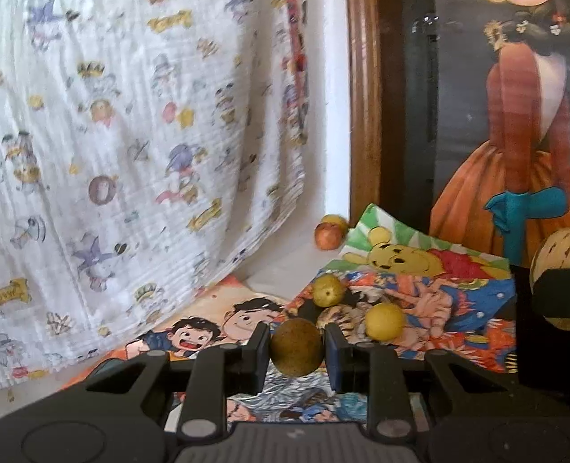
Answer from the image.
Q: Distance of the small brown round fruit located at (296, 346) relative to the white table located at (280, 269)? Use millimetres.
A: About 538 millimetres.
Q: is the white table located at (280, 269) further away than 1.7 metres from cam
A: no
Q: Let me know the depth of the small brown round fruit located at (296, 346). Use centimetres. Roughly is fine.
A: It's roughly 14 centimetres from the lens.
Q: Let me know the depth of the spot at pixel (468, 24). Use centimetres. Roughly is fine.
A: Maybe 68 centimetres.
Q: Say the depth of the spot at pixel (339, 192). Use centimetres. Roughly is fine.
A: Looks like 84 centimetres.
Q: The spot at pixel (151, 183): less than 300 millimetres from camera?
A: no
